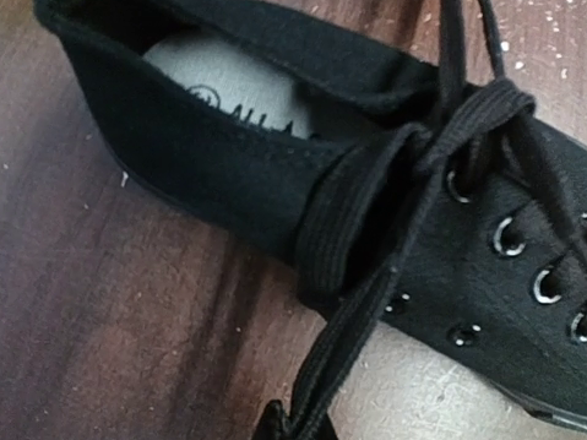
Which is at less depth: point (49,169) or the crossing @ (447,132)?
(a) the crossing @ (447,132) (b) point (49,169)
a
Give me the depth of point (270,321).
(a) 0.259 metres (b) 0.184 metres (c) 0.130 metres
c
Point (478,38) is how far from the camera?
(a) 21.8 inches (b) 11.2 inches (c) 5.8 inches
c
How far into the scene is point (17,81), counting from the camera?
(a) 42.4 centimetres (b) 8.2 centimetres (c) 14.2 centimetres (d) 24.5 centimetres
c
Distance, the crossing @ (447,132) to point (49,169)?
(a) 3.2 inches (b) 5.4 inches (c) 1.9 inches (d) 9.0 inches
b
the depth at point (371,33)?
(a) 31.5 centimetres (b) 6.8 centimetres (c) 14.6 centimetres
c
